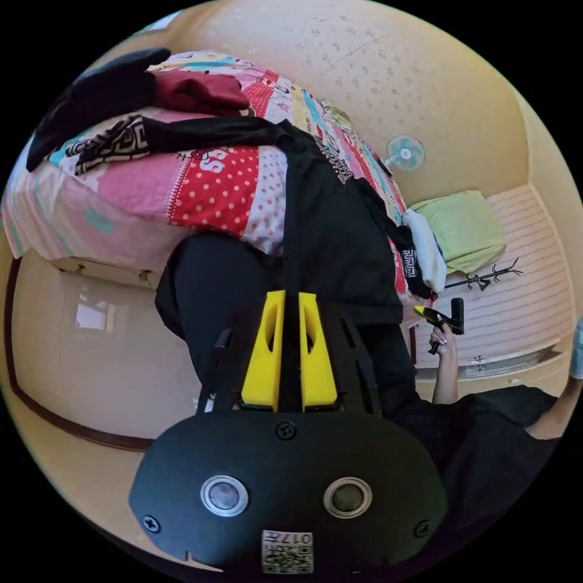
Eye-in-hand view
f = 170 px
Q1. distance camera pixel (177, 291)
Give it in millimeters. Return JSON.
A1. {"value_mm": 215}

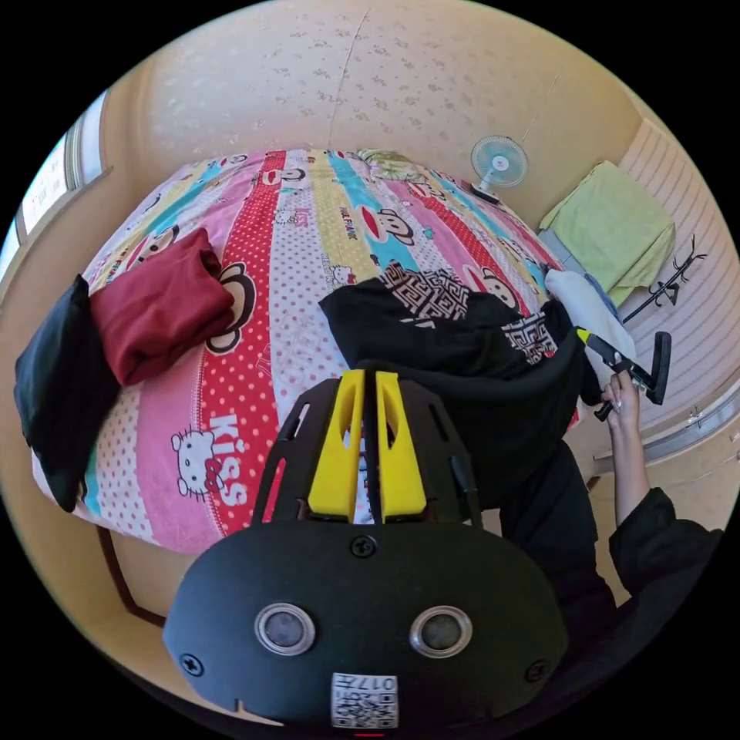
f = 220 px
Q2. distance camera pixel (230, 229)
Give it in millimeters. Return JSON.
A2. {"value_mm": 386}

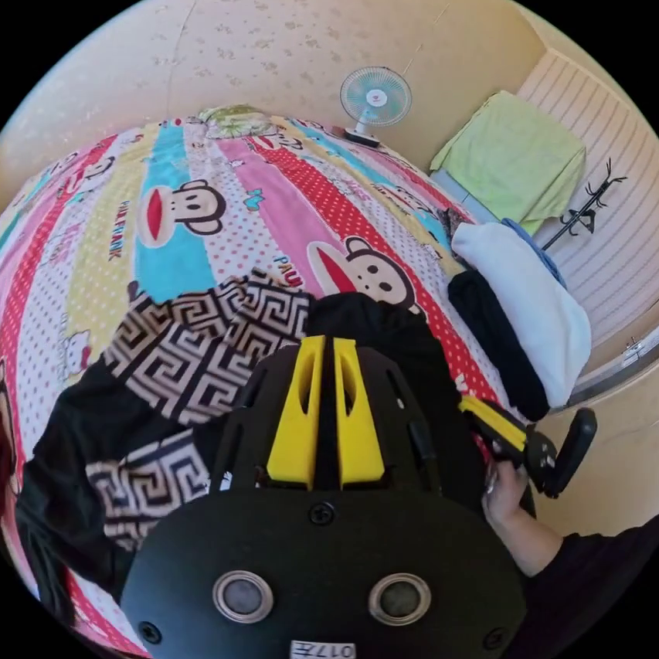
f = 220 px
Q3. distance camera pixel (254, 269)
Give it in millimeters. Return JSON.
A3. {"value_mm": 260}

